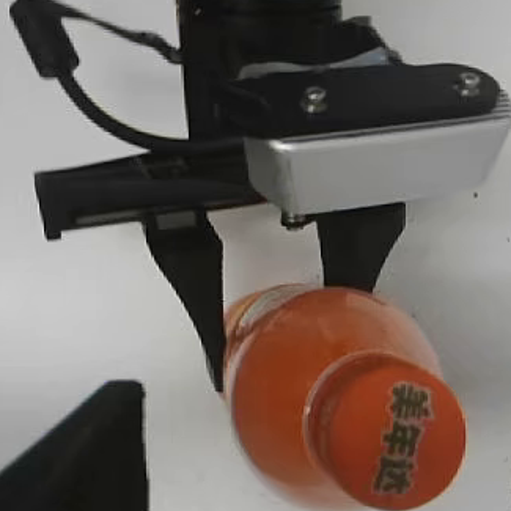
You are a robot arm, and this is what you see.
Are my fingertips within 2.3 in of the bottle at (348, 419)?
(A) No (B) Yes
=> (B) Yes
